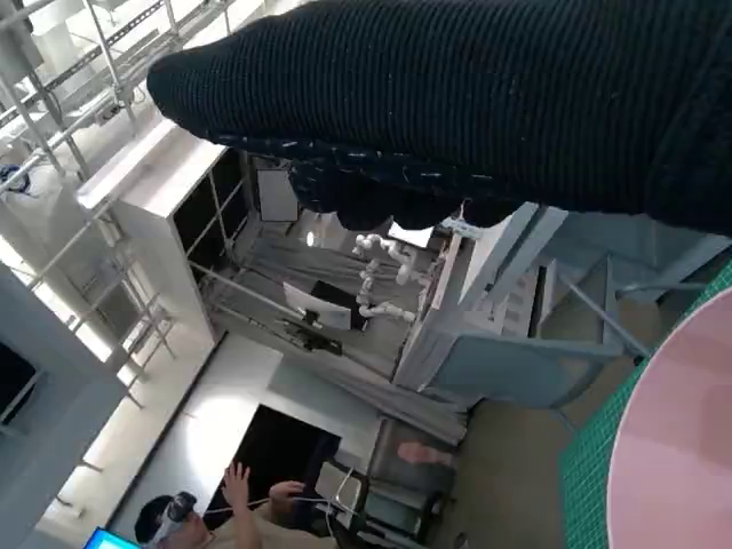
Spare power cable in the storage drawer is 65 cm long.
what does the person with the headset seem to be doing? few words Possibly using a VR headset
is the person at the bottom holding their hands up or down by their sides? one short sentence Their hands are raised in front of them.
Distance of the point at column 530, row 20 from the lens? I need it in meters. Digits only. 0.069
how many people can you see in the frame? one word One
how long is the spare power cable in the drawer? The spare power cable is 65 cm long.
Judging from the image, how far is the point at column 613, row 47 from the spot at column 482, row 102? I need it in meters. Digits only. 0.019
